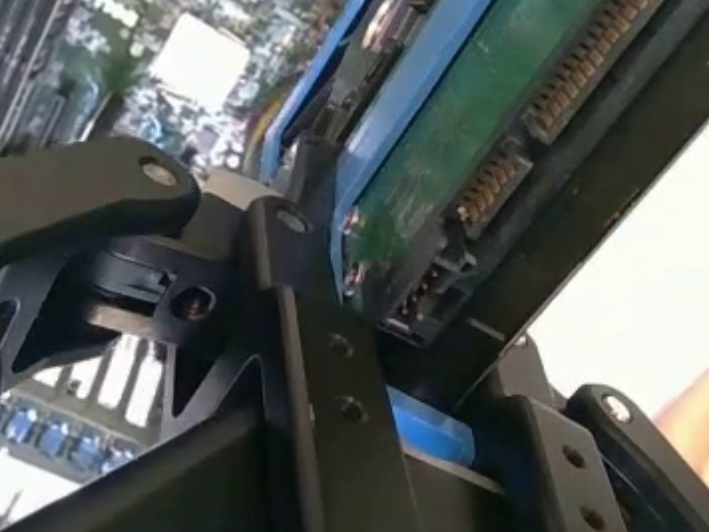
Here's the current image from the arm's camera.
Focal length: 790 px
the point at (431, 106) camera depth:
12cm
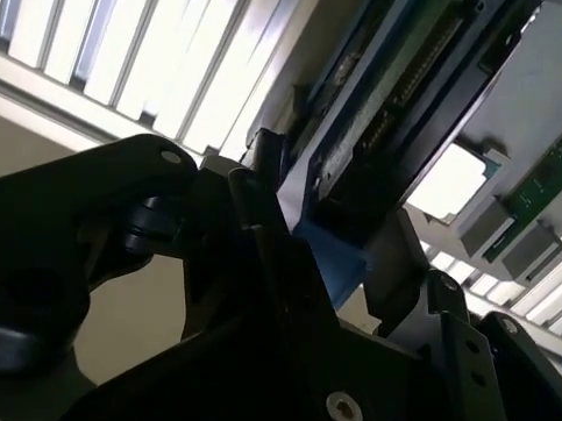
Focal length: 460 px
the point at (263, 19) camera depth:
23cm
